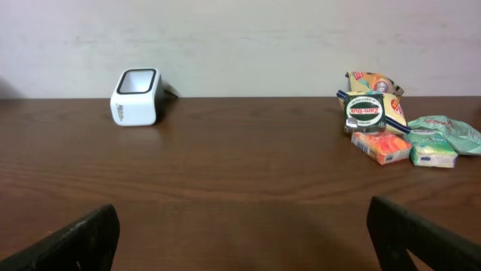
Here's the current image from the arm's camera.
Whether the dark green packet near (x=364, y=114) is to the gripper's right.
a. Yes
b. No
a
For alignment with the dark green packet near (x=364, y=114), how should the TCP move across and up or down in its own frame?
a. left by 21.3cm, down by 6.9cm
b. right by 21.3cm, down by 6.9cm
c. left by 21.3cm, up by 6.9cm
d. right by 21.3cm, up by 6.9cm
b
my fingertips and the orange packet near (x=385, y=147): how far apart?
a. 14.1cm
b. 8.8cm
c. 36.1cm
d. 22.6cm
c
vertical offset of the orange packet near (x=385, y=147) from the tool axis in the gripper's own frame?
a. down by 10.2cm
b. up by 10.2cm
a
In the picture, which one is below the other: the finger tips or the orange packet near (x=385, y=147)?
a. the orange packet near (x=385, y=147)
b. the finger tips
b
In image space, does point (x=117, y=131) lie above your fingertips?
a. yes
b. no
a
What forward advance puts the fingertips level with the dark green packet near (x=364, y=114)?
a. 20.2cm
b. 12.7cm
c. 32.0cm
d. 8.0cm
c
